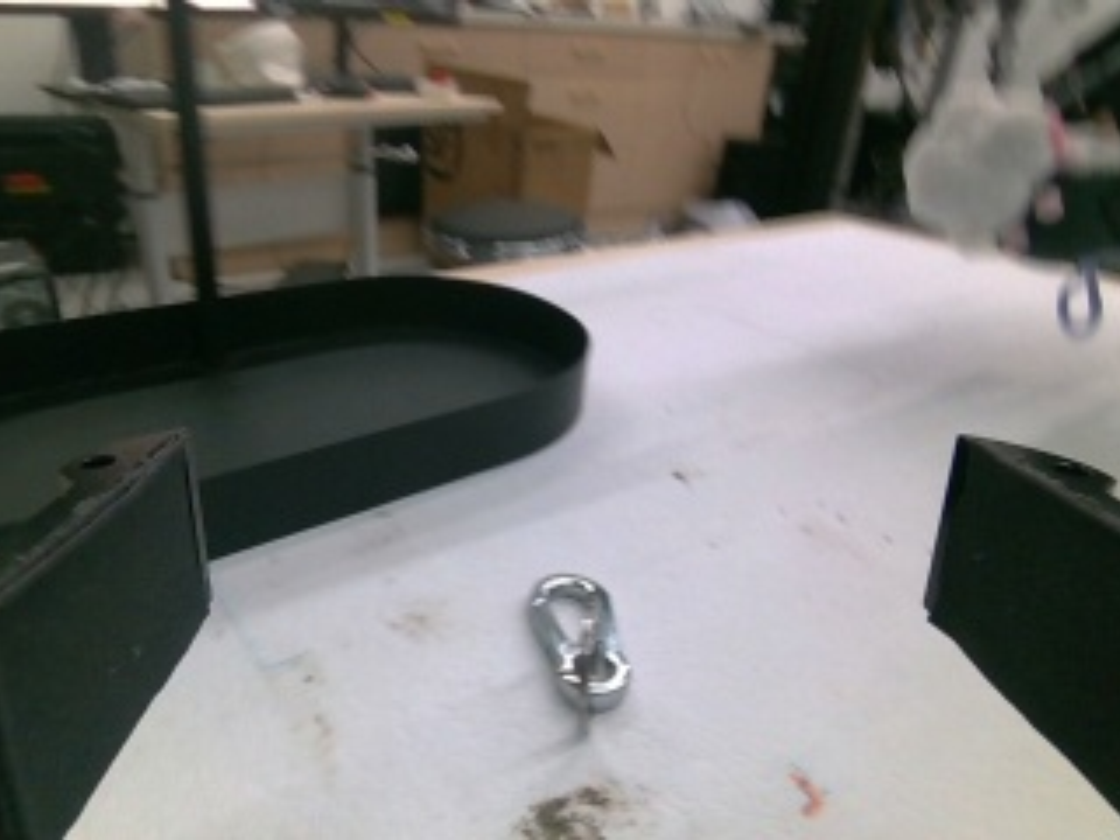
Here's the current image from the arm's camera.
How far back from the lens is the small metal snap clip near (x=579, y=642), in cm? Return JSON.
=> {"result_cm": 20.8}
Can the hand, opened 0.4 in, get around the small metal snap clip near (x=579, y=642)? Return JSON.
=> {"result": false}
